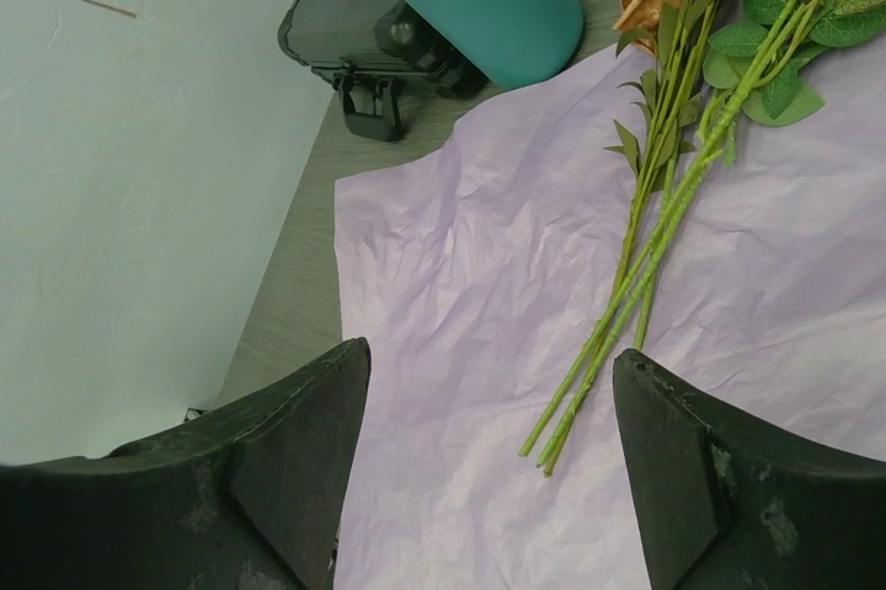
<question>How far is the crinkled lilac wrapping paper located at 834,318 from where the picture was taken? Use a full sentence.</question>
<answer>The range from the camera to the crinkled lilac wrapping paper located at 834,318 is 10.0 inches.</answer>
<question>Figure out the distance from the fingertips to the teal vase located at 516,36. Use a full sentence.</question>
<answer>Measured from the fingertips, the teal vase located at 516,36 is 13.7 inches away.</answer>
<question>left or right to line up w/ the crinkled lilac wrapping paper located at 834,318? Use a full sentence.</question>
<answer>The crinkled lilac wrapping paper located at 834,318 is positioned to the gripper's right.</answer>
